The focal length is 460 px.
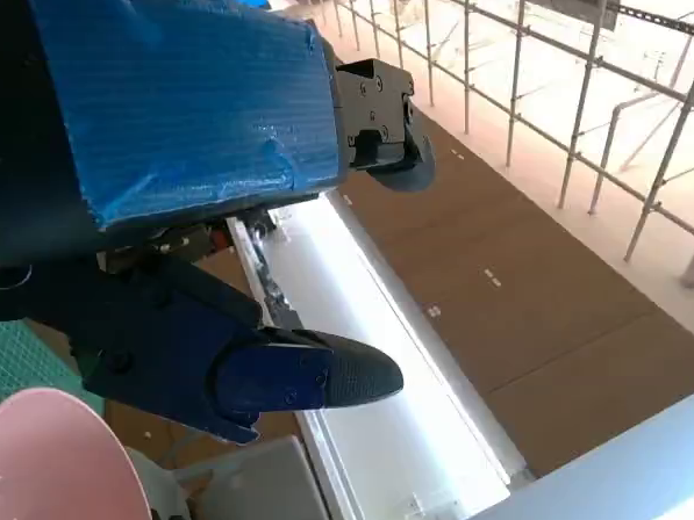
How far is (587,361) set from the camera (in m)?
1.974

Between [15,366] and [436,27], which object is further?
[436,27]

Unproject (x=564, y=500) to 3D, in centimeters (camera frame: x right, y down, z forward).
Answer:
(46.8, 51.9, 96.3)

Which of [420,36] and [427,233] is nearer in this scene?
[427,233]

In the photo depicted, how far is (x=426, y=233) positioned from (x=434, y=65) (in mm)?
2008

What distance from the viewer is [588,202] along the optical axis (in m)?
2.938

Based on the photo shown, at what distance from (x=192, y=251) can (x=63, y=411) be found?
2.721 meters

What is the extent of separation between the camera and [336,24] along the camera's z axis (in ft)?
15.688

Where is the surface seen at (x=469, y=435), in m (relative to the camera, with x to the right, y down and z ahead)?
(0.536, 0.773, 1.982)

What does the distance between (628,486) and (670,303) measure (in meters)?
1.819

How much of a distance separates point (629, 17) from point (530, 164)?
3.463 feet

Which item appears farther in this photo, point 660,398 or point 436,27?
point 436,27

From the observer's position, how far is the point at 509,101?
337.3 centimetres

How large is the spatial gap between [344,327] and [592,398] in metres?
1.258

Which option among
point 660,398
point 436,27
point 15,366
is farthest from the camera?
point 436,27

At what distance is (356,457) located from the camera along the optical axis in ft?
6.591

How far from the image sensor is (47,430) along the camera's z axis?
12.50 inches

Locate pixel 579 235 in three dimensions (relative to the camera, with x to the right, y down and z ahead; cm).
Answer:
(142.9, -15.3, 279.1)

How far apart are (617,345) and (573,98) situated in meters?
1.714

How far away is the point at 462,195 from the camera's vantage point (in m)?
2.821

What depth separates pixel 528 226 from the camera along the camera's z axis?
2563 millimetres

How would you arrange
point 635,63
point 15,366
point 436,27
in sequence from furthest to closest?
point 436,27
point 635,63
point 15,366

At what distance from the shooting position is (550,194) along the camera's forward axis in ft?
10.116
